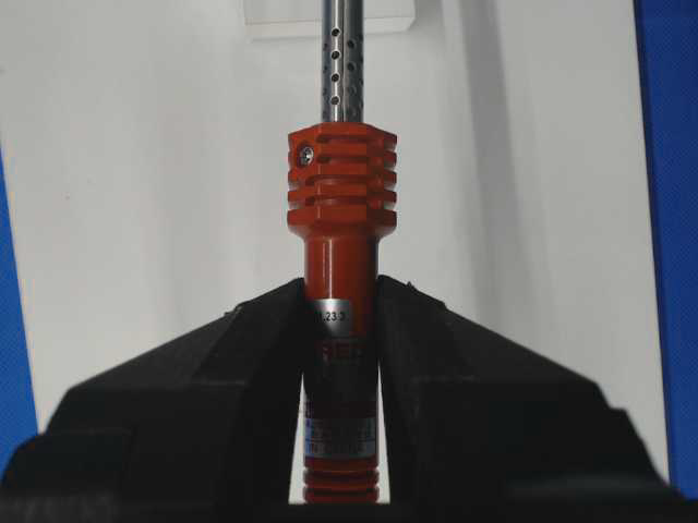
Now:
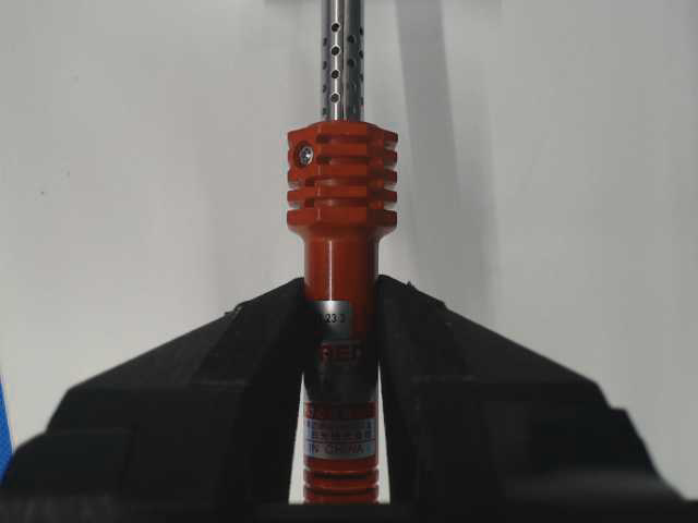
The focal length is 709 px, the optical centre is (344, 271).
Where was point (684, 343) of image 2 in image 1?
[628, 331]
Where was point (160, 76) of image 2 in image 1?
[178, 110]
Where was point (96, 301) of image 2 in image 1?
[121, 300]
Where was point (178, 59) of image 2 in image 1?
[193, 95]
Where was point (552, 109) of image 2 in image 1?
[506, 133]
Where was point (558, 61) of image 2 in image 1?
[510, 94]
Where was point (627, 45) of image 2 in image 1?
[566, 80]
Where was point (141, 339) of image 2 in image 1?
[159, 333]
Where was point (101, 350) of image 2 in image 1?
[125, 343]
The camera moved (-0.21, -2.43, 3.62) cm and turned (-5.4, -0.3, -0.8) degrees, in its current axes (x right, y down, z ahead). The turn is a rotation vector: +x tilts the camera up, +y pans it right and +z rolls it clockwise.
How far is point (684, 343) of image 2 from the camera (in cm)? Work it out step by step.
Match in image 1: (628, 331)
Lens distortion: small
Without the rotation = (628, 331) rotated by (5.4, 0.3, 0.8) degrees = (631, 268)
Disparity in y = 268 − 343 = -75 px
Pixels from centre = 268 − 271 = -3 px
Depth = (focal length × move down − pixels from centre × move ahead) ÷ disparity = (709 × (-2.43) − (-3) × 3.62) ÷ (-75) = (-1722.87 − (-10.86)) ÷ (-75) = -1712.01 ÷ (-75) = 22.8 cm
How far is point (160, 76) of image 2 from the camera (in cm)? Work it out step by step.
Match in image 1: (178, 110)
Lens distortion: small
Without the rotation = (178, 110) rotated by (5.4, 0.3, 0.8) degrees = (180, 36)
Disparity in y = 36 − 76 = -40 px
Pixels from centre = 36 − 271 = -235 px
Depth = (focal length × move down − pixels from centre × move ahead) ÷ disparity = (709 × (-2.43) − (-235) × 3.62) ÷ (-40) = (-1722.87 − (-850.7)) ÷ (-40) = -872.17 ÷ (-40) = 21.8 cm
